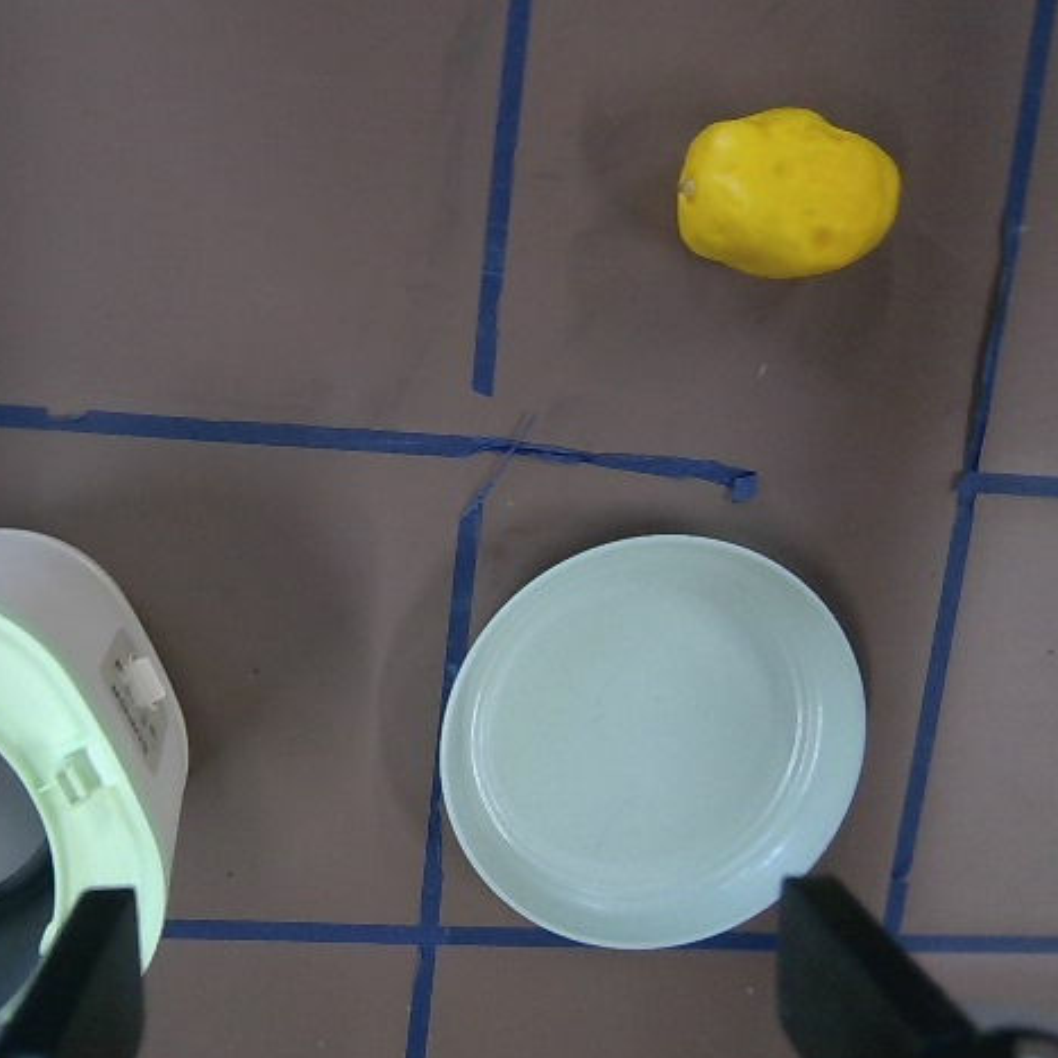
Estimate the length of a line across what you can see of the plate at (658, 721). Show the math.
Real size ≈ 20.0 cm
Edge pixels: (498, 895), (806, 587)
Size in the image = √((806 - 498)² + (895 - 587)²) = 436 px
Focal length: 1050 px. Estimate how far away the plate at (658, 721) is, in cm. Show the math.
Depth = focal length · real size / size in the image = 1050 · 20.0 / 436 = 48.2 cm
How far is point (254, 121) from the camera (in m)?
0.447
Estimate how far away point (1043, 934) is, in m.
0.544
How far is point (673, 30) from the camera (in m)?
0.454
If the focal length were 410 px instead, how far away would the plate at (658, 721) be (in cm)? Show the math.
Depth = focal length · real size / size in the image = 410 · 20.0 / 436 = 18.8 cm
